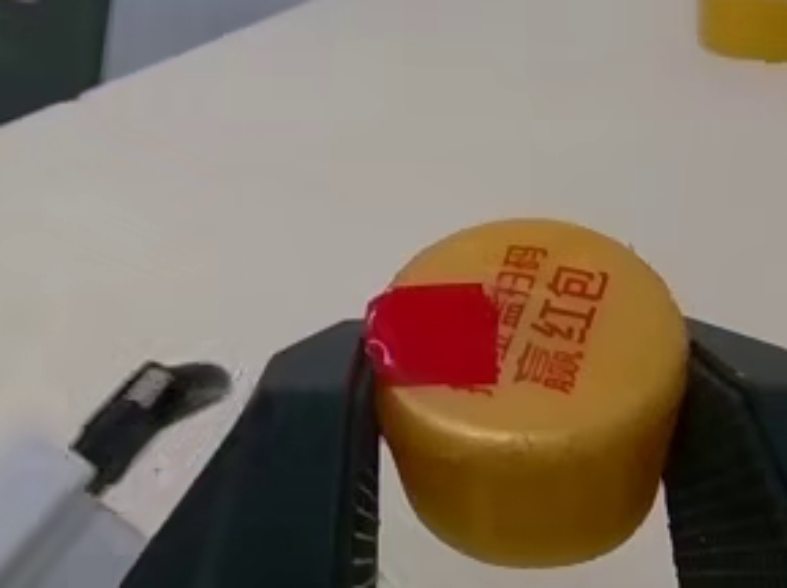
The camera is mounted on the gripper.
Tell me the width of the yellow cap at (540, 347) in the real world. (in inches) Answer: Around 1.0 inches.
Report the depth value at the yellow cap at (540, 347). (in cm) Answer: Around 9.1 centimetres.
